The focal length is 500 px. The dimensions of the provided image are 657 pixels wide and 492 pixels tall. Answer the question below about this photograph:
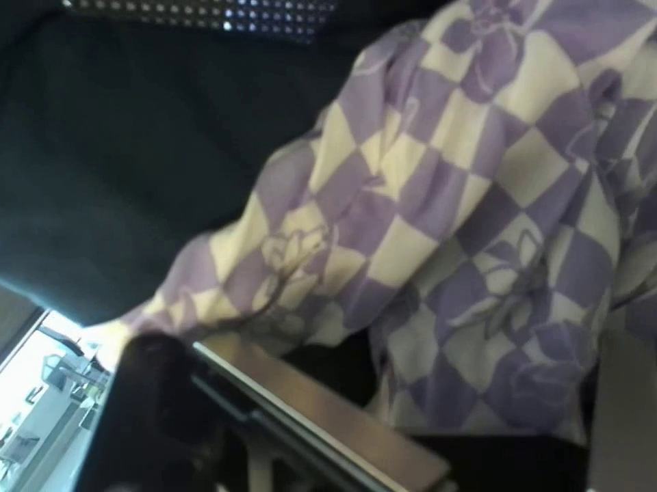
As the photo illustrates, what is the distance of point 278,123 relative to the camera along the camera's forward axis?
106 millimetres

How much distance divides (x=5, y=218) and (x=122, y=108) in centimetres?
3.4

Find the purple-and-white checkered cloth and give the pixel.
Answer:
(450, 225)

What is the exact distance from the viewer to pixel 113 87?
0.332ft

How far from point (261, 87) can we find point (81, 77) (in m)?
0.036

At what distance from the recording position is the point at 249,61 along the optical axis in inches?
4.20

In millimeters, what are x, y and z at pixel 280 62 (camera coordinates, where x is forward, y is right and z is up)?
(107, -10, 39)

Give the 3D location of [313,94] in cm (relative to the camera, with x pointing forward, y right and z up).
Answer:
(10.6, -0.3, 3.2)

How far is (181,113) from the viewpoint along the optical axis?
10.3cm

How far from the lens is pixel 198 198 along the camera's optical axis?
0.342ft

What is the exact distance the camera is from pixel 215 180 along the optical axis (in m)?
0.105

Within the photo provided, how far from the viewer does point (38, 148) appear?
0.099 metres

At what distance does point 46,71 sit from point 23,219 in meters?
0.031

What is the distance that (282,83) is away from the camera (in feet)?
0.349
